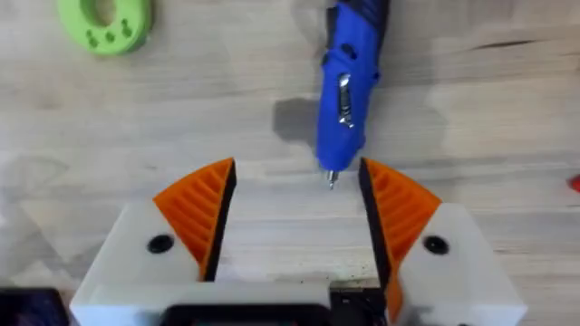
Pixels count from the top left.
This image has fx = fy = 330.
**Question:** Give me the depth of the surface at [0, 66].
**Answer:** 366 millimeters.

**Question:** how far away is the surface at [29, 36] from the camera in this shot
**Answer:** 352 millimeters.

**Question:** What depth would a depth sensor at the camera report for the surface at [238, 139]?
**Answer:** 366 millimeters.

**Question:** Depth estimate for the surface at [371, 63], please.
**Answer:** 294 millimeters.

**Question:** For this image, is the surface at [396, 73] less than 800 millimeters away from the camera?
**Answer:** Yes.

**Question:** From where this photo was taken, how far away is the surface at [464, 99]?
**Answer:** 331 millimeters.

